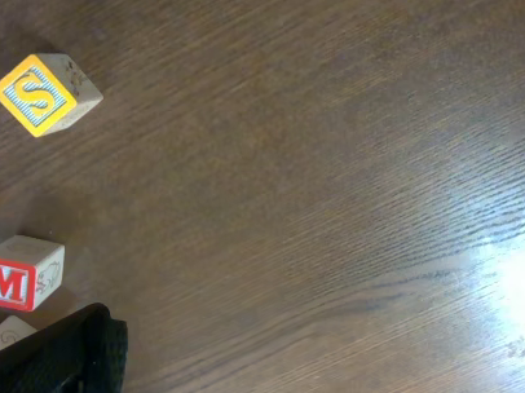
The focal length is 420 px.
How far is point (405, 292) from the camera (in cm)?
28.2
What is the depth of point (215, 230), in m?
0.263
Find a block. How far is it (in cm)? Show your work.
Position in the image: (47, 92)
Edge pixels: (17, 119), (78, 66)
Apparent span = sqrt((78 - 17)^2 + (119 - 66)^2) = 81 px
Physical span: about 4.1 cm
Distance from the camera = focal length * physical span / apparent span = 420 * 4.1 / 81 = 21.3 cm
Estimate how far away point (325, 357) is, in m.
0.294
